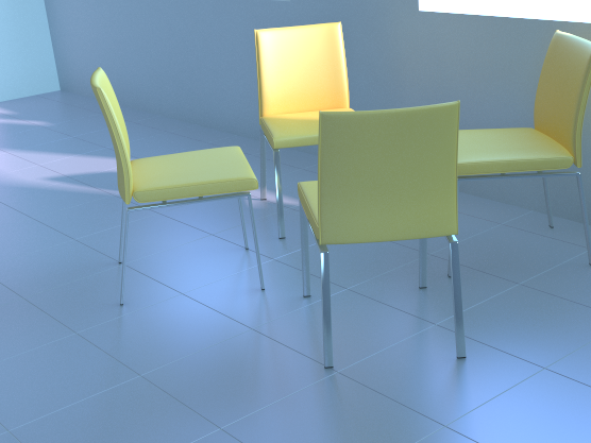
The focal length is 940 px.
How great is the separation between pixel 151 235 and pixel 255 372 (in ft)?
3.74

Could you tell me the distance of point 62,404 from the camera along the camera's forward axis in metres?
2.41

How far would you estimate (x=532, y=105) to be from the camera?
348 centimetres

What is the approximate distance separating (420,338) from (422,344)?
4 centimetres

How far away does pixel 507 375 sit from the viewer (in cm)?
249

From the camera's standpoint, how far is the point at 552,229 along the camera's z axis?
135 inches

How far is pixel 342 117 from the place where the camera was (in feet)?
7.55

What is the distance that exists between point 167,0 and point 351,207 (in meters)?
2.94

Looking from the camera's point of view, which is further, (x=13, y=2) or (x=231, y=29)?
(x=13, y=2)

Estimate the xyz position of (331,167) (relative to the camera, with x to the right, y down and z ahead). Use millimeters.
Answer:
(89, -137, 2387)

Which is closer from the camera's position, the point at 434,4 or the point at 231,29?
the point at 434,4

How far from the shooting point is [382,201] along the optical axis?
2.43m

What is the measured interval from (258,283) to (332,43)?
1101 millimetres

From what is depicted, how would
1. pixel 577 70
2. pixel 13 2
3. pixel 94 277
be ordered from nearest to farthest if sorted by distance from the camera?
pixel 577 70 → pixel 94 277 → pixel 13 2

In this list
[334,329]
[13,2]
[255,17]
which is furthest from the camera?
[13,2]

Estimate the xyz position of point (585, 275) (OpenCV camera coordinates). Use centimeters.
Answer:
(89, 16, 305)

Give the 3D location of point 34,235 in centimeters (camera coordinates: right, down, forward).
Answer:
(-101, 6, 359)

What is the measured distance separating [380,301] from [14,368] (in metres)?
1.10

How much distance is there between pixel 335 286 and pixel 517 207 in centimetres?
97

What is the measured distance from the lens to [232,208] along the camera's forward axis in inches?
149

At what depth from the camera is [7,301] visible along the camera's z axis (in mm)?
3020

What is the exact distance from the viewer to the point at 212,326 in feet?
9.18

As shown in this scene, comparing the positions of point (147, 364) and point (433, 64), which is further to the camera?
point (433, 64)
